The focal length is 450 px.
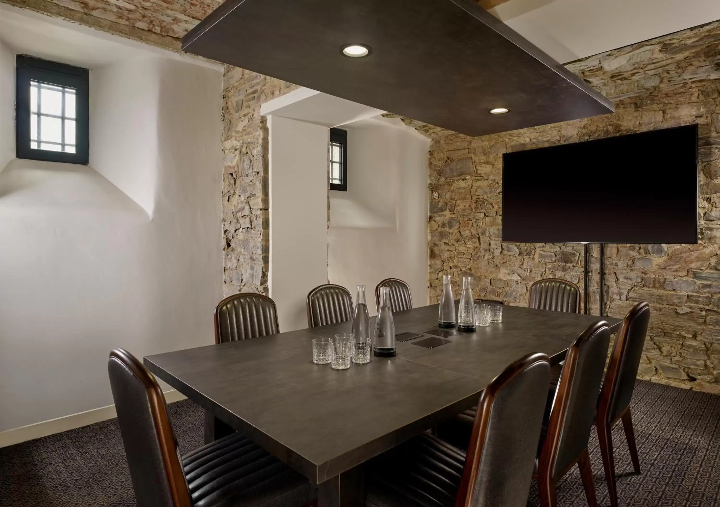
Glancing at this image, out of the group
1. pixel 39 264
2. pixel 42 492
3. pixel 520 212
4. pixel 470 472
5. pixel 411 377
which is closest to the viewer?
pixel 470 472

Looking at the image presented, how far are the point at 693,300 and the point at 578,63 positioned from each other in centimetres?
211

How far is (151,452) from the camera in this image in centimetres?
110

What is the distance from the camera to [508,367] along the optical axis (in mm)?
1034

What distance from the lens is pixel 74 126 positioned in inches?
128

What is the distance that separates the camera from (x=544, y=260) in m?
4.40

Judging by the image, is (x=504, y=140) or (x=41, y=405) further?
(x=504, y=140)

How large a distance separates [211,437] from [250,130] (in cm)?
225

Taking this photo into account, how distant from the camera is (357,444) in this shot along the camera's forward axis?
1056mm

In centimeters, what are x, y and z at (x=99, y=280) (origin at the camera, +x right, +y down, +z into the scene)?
(-176, 18, 304)

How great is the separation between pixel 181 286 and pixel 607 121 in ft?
12.6

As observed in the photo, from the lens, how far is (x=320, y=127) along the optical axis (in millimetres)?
3518

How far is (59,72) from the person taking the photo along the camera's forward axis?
315 centimetres

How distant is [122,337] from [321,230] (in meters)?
1.62

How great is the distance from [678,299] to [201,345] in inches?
152

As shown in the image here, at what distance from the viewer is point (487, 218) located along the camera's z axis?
4805 millimetres

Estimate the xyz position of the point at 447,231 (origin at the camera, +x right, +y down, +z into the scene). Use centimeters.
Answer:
(102, -25, 520)

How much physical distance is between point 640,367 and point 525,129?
240 cm

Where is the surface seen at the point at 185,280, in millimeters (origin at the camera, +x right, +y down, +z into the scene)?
(-1340, 209, 3447)

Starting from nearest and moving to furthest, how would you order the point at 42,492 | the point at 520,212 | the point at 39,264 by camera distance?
the point at 42,492 → the point at 39,264 → the point at 520,212

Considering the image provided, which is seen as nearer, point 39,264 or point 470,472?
point 470,472

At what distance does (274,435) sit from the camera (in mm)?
1101

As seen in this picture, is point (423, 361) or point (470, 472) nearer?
point (470, 472)
